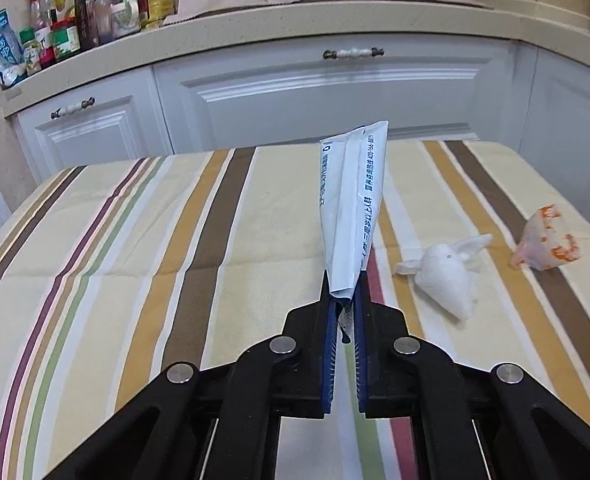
Q: Find the depth of the striped tablecloth located at (132, 261).
[A] 28.9 cm
[B] 19.9 cm
[C] 61.3 cm
[D] 42.1 cm
A: [A]
Q: does the crumpled tissue located at (445, 272) exceed 9 cm in distance from the camera
[A] No
[B] Yes
A: [B]
Q: Range to the flattened white tube located at (354, 205)?
[A] 11.8 cm
[B] 7.6 cm
A: [A]
Q: Which one is more in the foreground, pixel (207, 9) or the small orange-printed wrapper located at (546, 243)?
[A] the small orange-printed wrapper located at (546, 243)
[B] pixel (207, 9)
A: [A]
Q: Would pixel (253, 111) be farther from the viewpoint than pixel (186, 317)?
[A] Yes
[B] No
A: [A]
Q: Which one's further back, pixel (486, 166) or pixel (418, 283)?
[A] pixel (418, 283)
[B] pixel (486, 166)
A: [B]
Q: How far does the camera sit from pixel (220, 207)?
[A] 50.7 cm
[B] 33.8 cm
A: [B]
Q: Depth estimate for pixel (527, 242), please.
[A] 15.2 cm
[B] 21.6 cm
A: [B]
